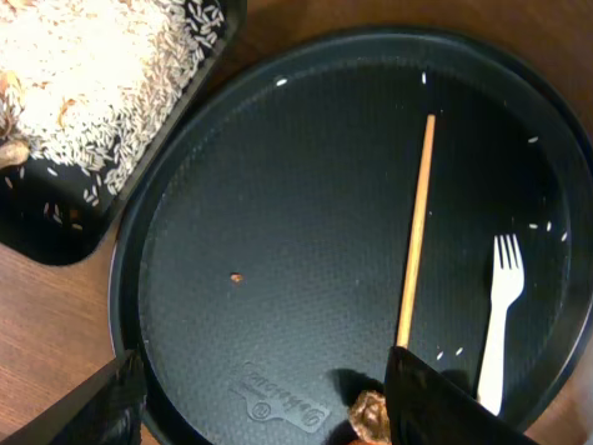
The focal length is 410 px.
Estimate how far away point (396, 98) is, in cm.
26.6
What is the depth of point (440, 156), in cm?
28.1
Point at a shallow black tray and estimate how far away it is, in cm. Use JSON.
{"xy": [274, 201], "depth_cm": 27.1}
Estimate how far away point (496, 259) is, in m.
0.309
